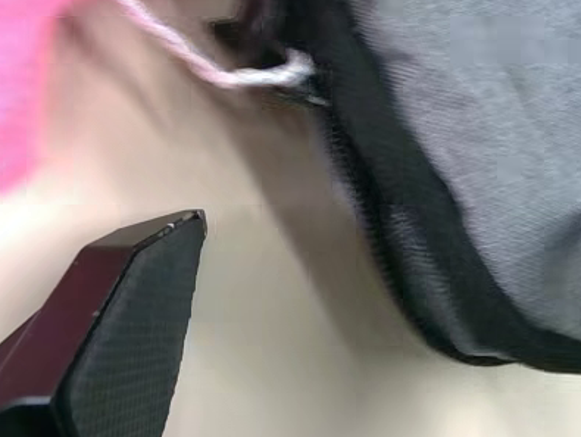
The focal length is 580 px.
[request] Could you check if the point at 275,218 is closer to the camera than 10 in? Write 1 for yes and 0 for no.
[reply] 1
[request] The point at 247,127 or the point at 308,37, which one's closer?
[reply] point at 308,37
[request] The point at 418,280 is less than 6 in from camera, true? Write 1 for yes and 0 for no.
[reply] 1
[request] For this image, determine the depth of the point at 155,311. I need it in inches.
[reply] 3.2
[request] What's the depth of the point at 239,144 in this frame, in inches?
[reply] 4.7
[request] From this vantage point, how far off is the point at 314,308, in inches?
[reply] 4.7
